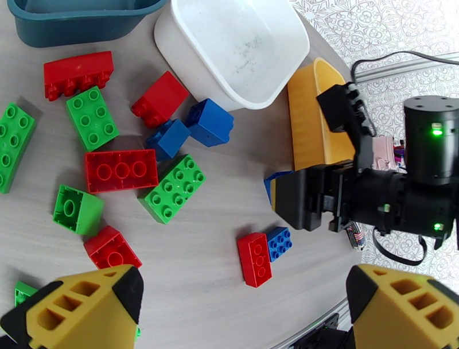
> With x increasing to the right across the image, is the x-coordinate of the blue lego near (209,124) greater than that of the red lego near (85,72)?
yes
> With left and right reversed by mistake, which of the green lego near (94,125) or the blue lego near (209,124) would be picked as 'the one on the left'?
the blue lego
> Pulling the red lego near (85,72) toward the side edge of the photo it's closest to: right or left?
left
